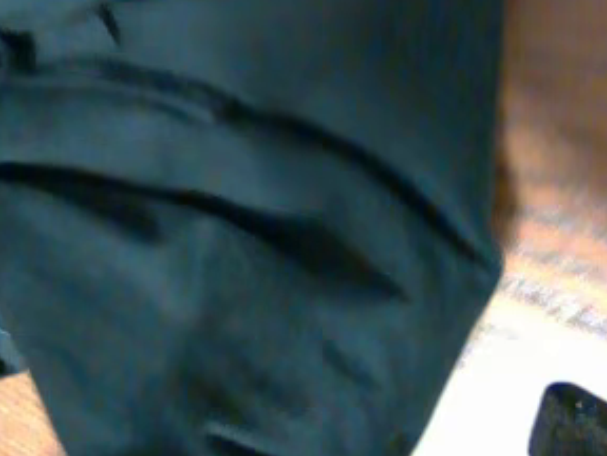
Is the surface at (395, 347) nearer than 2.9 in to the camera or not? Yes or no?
no
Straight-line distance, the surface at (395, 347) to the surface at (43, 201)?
3.9 in
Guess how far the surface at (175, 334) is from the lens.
6.3 in
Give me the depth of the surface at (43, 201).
7.1 in
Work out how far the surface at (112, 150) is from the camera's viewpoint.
7.1 in
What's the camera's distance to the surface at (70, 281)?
6.8 in
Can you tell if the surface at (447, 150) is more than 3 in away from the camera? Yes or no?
yes
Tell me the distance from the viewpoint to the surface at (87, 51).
7.5 in
